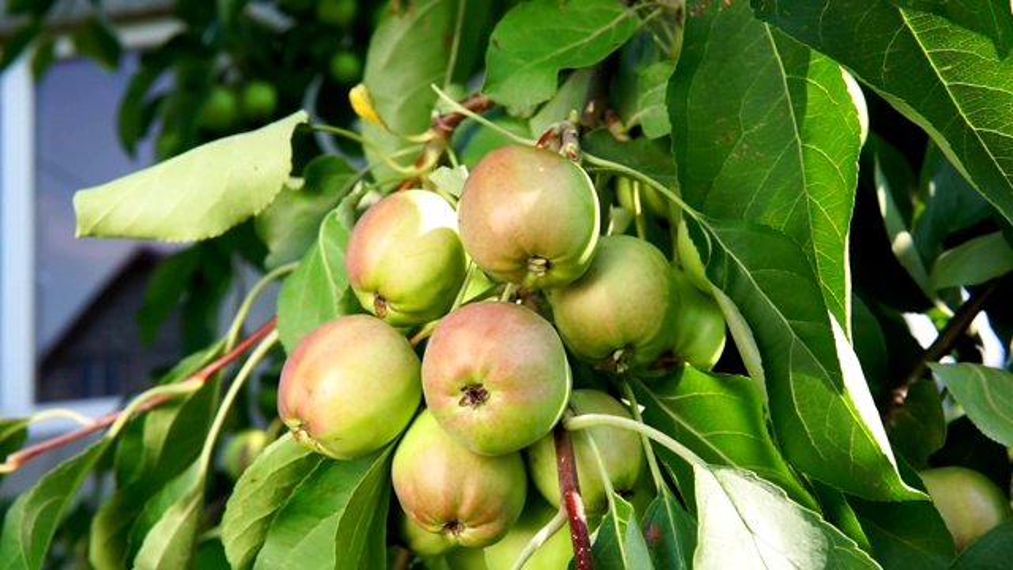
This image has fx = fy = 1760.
What's the range from the camera to the leaf near [804, 361]?
Its depth is about 48.5 cm.
What's the range from the camera to the spot at pixel [876, 8]?
Its depth is about 48.6 cm.
What's the range from the camera to the fruit cluster near [494, 352]?
Its depth is about 45.9 cm.
What's the range from the camera to the twig near [939, 347]?
Its depth is about 59.0 cm.
What's the range from the camera to the spot at pixel [652, 412]?
Its depth is about 51.9 cm.
What's the range from the camera to the unripe apple near [496, 377]?
Its depth is about 46.0 cm.
Depth of the spot at pixel [796, 357] from the viewer?
That's 48.6 cm.
